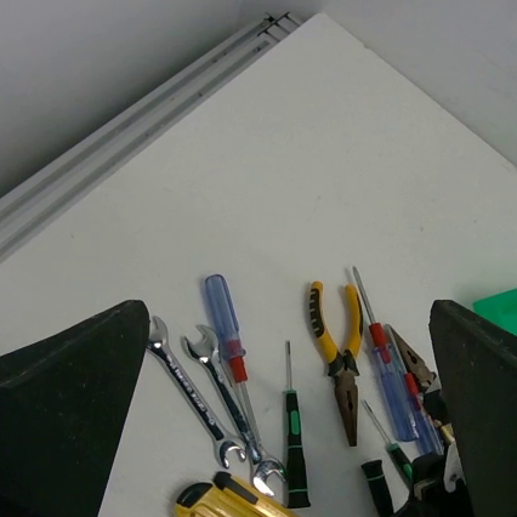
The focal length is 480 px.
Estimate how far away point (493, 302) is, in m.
0.54
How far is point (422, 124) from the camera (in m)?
0.70
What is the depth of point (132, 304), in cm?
14.1
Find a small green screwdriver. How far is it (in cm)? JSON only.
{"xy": [402, 462], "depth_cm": 44.6}
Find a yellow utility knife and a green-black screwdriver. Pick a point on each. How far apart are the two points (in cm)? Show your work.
Yellow utility knife: pixel (228, 506), depth ≈ 37.0 cm
Green-black screwdriver: pixel (296, 464), depth ≈ 40.5 cm
Difference in the image plane ≈ 5.6 cm
Depth difference = 40.5 - 37.0 = 3.5 cm
Straight-line distance = √(difference in the image plane² + depth difference²) = √(5.6² + 3.5²) = 6.6 cm
